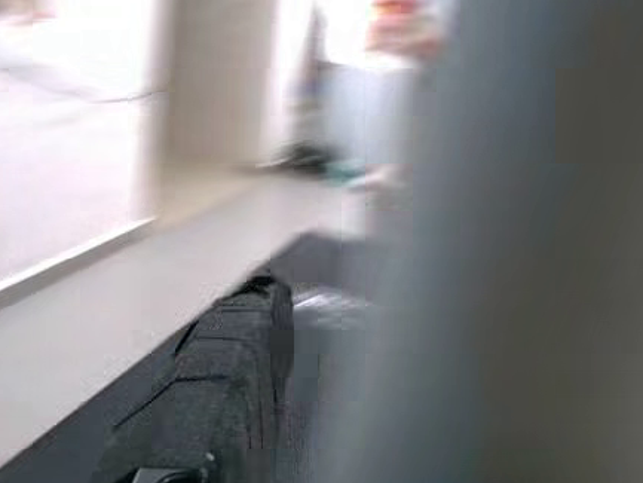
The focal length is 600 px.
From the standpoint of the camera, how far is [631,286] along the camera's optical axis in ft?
0.166

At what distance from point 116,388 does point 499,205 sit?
46.5cm

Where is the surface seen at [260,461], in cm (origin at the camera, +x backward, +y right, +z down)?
(-7.8, -0.8, 2.8)

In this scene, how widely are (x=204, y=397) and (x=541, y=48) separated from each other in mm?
52

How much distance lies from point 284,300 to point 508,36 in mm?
64

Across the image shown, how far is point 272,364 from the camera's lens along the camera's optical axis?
8.9cm

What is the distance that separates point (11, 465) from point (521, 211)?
0.441m

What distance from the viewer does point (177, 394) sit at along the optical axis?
7.2cm

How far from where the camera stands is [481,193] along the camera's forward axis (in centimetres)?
5.4

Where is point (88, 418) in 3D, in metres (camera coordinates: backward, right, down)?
(-0.445, -0.166, 0.127)

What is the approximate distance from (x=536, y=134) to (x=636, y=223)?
0.038 feet

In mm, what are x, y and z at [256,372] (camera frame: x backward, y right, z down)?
(-79, -8, 17)

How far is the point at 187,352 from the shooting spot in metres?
0.080

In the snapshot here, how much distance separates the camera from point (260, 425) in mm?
79

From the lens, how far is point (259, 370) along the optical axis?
0.080m

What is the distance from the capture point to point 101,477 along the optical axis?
0.064 m

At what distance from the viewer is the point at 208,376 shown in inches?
2.91
